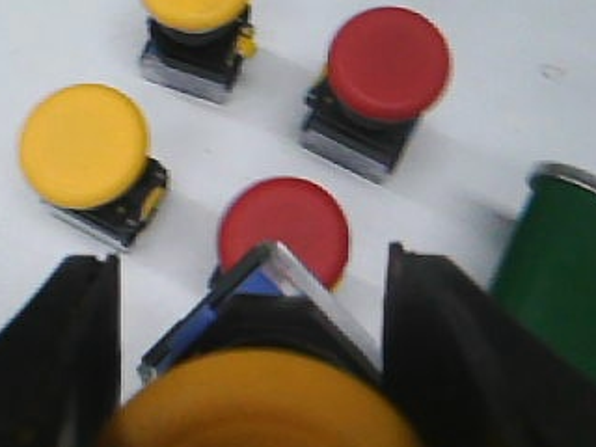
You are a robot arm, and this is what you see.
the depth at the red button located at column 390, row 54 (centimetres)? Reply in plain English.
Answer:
27.8 cm, roughly.
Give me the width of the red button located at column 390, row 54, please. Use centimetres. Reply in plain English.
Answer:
I'd say 3.7 cm.
